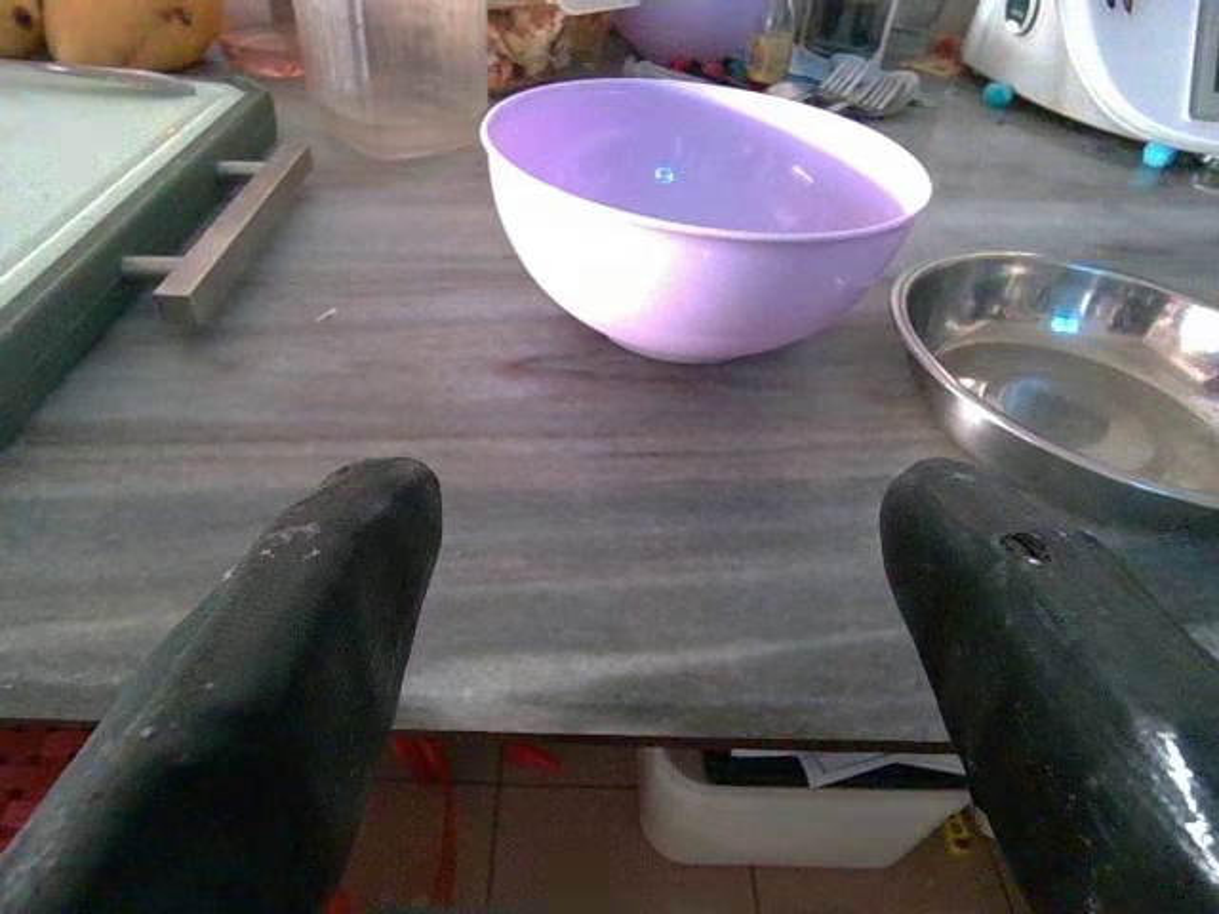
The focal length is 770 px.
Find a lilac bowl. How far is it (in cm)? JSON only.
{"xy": [781, 238], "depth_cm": 18.8}
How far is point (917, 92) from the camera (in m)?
0.552
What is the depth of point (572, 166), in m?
0.274
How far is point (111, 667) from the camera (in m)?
0.153
